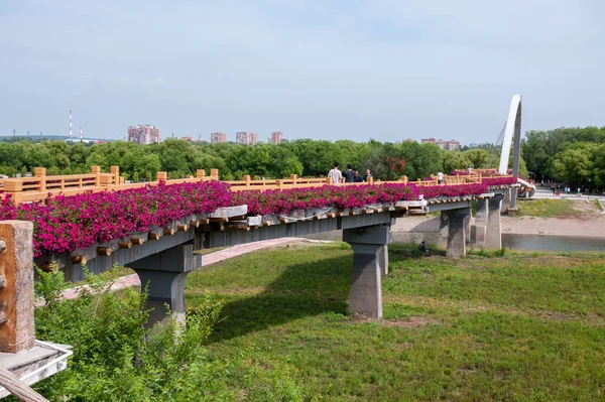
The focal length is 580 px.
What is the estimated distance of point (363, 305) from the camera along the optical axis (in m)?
29.4

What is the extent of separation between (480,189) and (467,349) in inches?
1129

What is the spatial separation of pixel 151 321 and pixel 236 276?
19333mm

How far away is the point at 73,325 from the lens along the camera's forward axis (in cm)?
1013

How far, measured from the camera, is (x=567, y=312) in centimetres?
2938

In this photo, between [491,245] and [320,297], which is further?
[491,245]

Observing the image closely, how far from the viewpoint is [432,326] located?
86.8 ft

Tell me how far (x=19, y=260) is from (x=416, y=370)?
16943 mm

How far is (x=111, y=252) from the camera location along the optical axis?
13.8 metres

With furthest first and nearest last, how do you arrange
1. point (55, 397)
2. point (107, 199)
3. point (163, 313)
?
point (163, 313), point (107, 199), point (55, 397)

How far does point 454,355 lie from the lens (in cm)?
2231

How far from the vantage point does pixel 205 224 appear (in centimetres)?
1938

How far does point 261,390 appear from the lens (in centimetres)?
1097

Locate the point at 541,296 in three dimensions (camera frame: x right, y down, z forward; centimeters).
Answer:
(1341, 536, 3266)

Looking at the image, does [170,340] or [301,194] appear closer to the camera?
[170,340]

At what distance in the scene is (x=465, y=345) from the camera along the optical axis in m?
23.6

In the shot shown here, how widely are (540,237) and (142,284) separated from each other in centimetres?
6129

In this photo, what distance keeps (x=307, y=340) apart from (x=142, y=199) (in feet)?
41.3

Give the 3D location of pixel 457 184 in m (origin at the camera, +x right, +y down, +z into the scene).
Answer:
(11.80, -1.23, 44.47)

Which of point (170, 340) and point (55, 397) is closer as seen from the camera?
point (55, 397)

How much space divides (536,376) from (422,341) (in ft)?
17.5

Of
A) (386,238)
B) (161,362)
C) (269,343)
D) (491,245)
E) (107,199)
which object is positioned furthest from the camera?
(491,245)

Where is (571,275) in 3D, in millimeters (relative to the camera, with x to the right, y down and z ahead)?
(17526, 4866, 38031)
